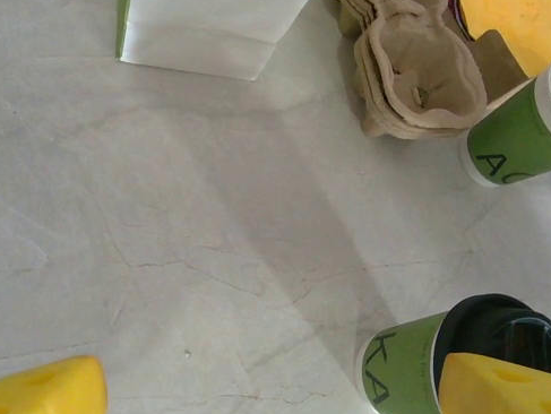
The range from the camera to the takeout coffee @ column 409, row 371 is 0.258 metres.
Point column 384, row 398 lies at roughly 0.289 metres from the camera.
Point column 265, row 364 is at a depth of 0.300 metres.
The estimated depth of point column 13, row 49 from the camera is 0.302 metres.
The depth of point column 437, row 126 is 0.346 metres.
